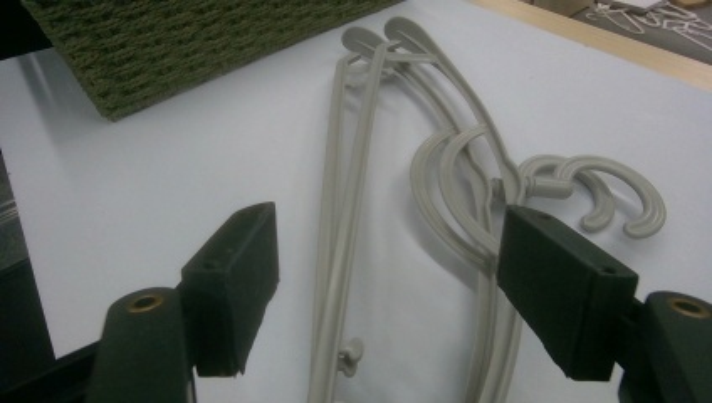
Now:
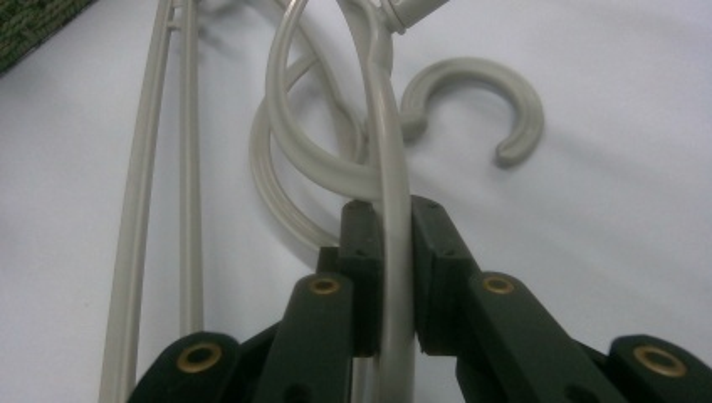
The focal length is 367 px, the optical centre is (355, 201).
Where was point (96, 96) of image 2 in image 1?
[272, 118]
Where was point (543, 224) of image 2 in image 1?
hidden
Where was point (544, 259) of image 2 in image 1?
hidden
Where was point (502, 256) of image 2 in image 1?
hidden
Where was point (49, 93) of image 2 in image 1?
[234, 107]
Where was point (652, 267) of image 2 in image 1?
hidden
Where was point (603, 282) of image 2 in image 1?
hidden
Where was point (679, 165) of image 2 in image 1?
out of view
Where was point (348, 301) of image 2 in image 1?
on the gripper
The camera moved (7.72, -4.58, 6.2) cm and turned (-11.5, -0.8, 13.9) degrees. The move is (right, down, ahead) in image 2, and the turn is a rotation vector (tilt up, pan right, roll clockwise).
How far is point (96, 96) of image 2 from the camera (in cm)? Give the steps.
Match in image 1: (272, 118)
Lens distortion: small
Without the rotation = (272, 118) rotated by (11.5, 0.8, -13.9) degrees = (245, 61)
Disparity in x = 245 - 96 = 149 px
Pixels from centre = 245 - 355 = -110 px
Depth = (focal length * move right - pixels from centre * move ahead) / disparity = (367 * 7.72 - (-110) * 6.2) / 149 = (2833.24 - (-682)) / 149 = 3515.24 / 149 = 23.6 cm
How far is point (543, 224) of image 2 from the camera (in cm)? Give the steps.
Match in image 1: hidden, so can't triangulate
Depth by eye ~ 14.5 cm
